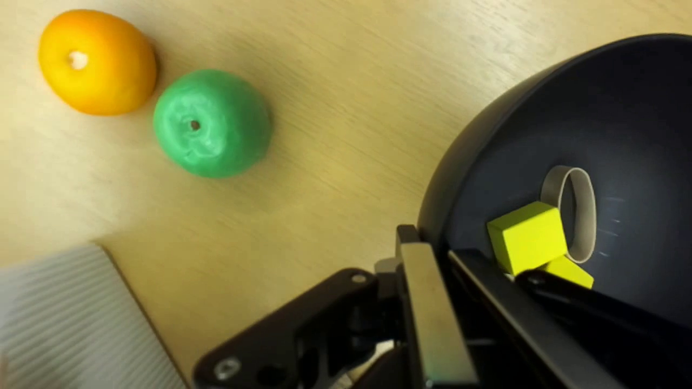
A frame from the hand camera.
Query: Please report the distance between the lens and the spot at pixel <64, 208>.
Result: about 14.3 inches
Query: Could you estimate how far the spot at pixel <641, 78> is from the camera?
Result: about 6.4 inches
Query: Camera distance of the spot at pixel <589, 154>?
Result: about 7.8 inches
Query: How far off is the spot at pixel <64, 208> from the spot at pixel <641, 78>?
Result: about 17.0 inches
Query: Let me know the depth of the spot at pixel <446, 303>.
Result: about 3.9 inches
